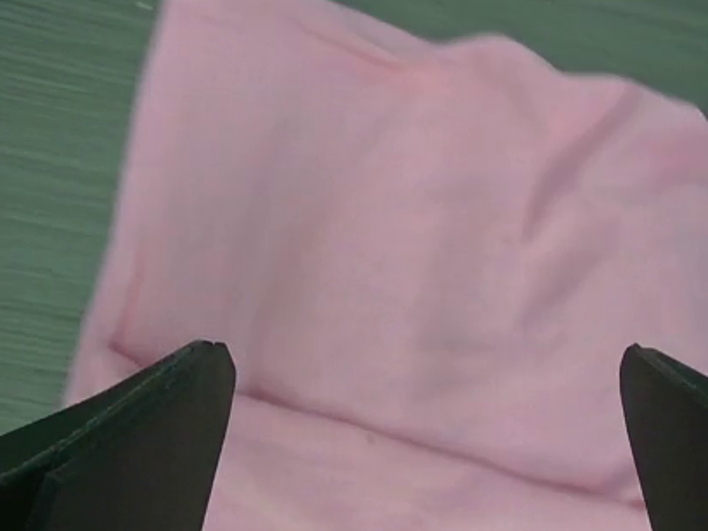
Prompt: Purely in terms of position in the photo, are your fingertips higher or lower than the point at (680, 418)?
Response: Higher.

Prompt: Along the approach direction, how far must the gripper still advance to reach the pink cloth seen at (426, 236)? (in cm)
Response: 15.0

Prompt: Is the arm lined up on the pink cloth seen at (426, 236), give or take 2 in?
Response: No.

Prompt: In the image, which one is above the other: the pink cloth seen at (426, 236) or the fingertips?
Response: The pink cloth seen at (426, 236).

